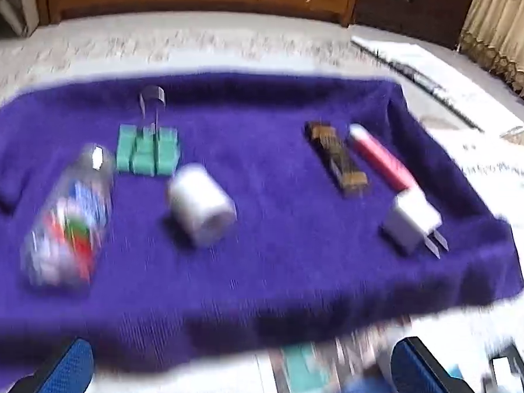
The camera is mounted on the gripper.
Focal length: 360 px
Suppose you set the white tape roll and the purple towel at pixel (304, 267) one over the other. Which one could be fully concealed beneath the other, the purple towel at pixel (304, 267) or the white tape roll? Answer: the white tape roll
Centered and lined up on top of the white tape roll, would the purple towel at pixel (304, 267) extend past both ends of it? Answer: yes
